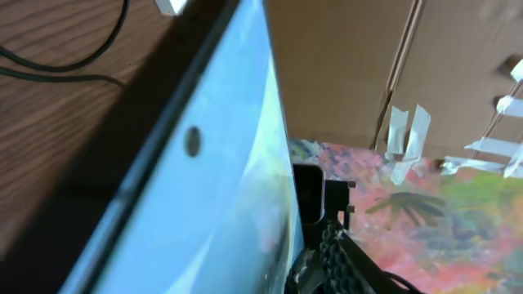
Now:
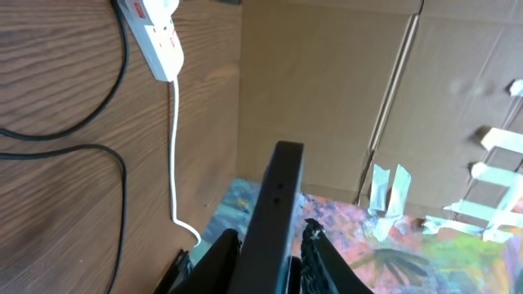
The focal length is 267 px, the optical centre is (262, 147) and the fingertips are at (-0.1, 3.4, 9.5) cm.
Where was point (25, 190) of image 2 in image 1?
[48, 125]
